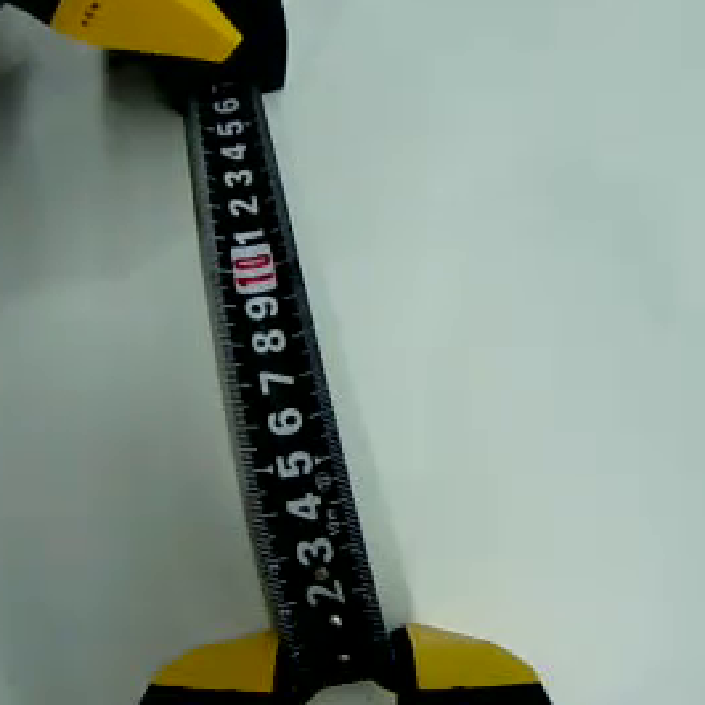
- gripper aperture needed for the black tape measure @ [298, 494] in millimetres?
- 23 mm
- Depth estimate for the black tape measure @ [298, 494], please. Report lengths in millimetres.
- 119 mm
